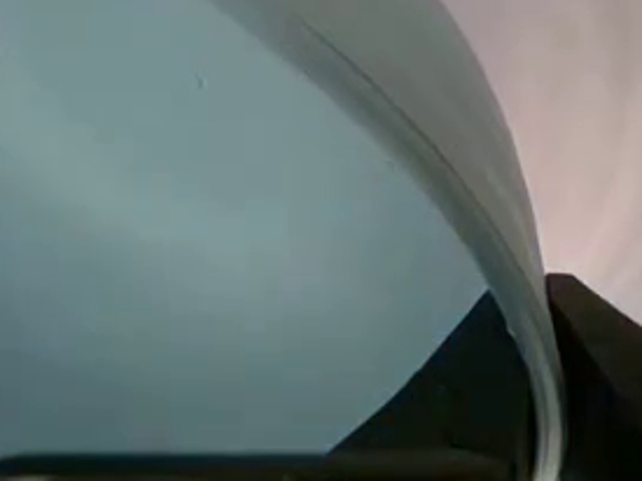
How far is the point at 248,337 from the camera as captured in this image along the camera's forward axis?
153 mm

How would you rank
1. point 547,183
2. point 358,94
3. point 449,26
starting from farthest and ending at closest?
point 547,183 > point 449,26 > point 358,94

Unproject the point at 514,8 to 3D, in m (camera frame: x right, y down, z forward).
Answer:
(0.033, -0.039, 0.123)

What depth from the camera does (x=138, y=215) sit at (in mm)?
155

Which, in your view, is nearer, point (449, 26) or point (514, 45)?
point (449, 26)

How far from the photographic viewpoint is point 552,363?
7.9cm

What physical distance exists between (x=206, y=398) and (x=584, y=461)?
90mm

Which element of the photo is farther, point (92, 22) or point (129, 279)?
point (129, 279)

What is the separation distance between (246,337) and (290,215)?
2.7 centimetres

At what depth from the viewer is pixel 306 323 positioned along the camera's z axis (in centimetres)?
14.7

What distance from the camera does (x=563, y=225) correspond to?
0.144 meters

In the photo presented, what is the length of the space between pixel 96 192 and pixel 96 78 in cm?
2.5

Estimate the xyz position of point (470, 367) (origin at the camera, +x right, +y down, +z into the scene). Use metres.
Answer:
(0.015, 0.013, 0.075)

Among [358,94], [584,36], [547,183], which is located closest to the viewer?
[358,94]

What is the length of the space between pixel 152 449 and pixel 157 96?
0.067m

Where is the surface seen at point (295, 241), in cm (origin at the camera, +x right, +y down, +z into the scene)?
(-0.4, 0.0, 14.5)

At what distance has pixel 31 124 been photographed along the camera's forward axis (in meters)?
0.147

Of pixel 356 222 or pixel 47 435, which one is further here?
pixel 47 435

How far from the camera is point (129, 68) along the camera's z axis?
134mm

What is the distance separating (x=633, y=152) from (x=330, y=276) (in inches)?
2.34

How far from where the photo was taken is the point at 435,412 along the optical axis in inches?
2.62

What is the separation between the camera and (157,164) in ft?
0.485
